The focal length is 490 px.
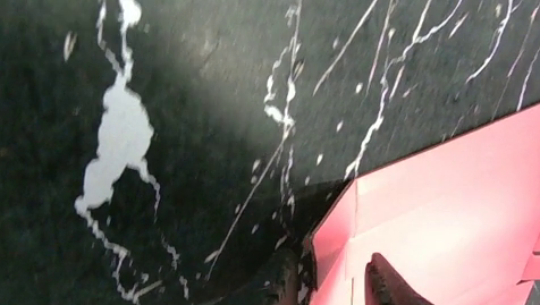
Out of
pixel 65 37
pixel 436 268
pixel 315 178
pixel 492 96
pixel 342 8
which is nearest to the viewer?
pixel 65 37

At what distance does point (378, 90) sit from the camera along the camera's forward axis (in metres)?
0.13

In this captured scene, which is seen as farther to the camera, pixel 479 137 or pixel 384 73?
pixel 479 137

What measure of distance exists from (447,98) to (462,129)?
0.061 feet

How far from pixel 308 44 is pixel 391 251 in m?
0.09

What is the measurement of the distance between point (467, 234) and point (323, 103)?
112 millimetres

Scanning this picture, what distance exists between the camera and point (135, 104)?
0.10 m

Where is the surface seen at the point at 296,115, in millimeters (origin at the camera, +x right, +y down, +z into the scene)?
(7, -9, 123)

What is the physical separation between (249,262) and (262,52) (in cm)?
6.2

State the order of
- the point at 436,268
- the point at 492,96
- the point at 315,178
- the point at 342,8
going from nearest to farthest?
1. the point at 342,8
2. the point at 315,178
3. the point at 492,96
4. the point at 436,268

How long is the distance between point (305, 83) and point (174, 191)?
4.0cm

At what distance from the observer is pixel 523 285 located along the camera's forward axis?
10.62 inches

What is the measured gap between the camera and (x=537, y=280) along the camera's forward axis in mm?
278

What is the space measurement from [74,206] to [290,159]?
52mm

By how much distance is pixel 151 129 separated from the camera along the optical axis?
0.350ft

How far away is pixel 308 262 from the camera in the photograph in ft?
0.49

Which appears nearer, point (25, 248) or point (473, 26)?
point (25, 248)

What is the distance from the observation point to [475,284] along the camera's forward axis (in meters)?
0.23

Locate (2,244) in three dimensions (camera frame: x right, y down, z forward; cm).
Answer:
(-5.2, 1.8, 10.3)

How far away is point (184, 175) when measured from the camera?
116mm

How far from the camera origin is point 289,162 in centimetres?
13.0

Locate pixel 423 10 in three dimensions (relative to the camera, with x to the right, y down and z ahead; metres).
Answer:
(0.040, -0.037, 0.126)

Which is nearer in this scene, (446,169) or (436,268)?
(446,169)
